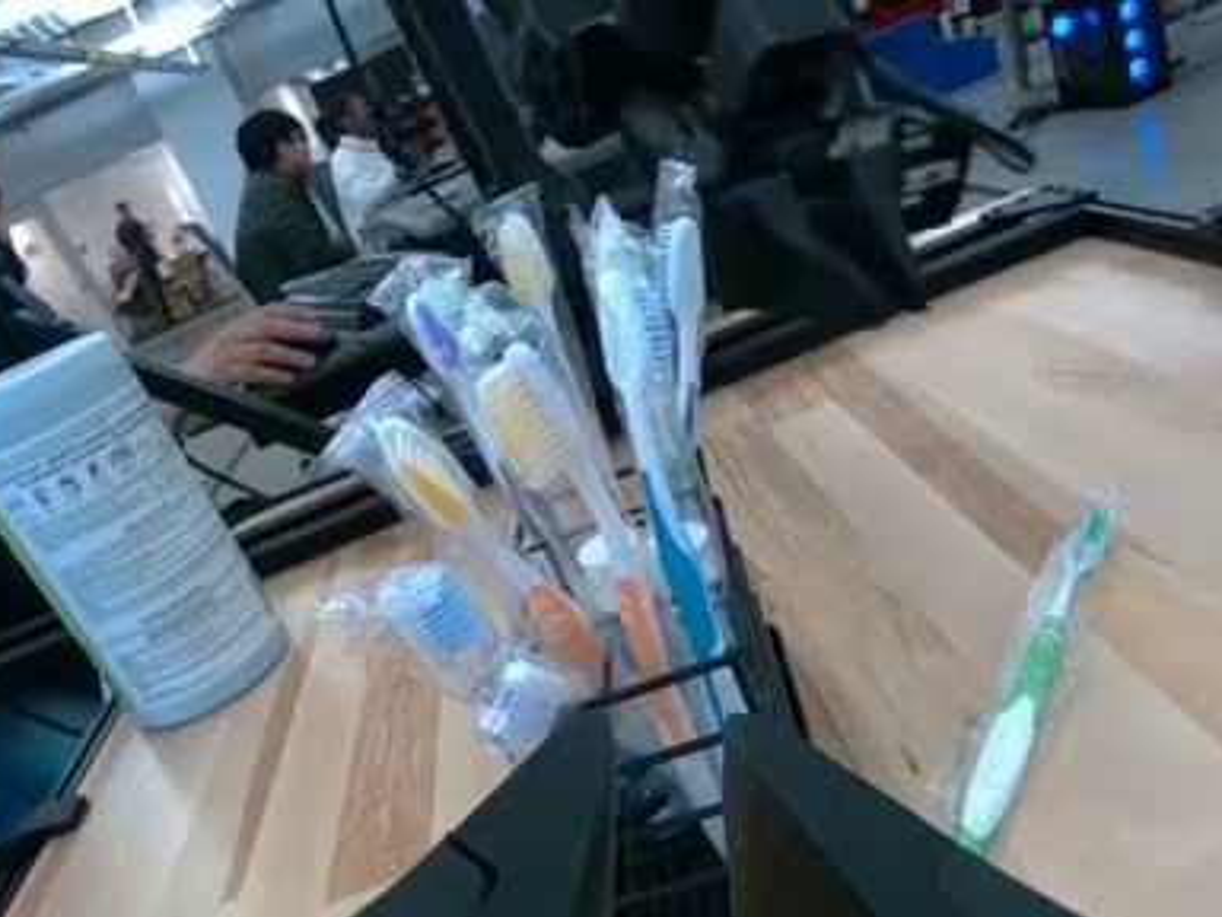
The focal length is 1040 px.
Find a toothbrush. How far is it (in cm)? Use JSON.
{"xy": [424, 472], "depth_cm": 23.3}
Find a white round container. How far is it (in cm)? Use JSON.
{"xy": [55, 444], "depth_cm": 53.9}
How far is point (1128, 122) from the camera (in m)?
4.17
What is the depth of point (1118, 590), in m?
0.38
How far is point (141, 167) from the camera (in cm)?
450.1
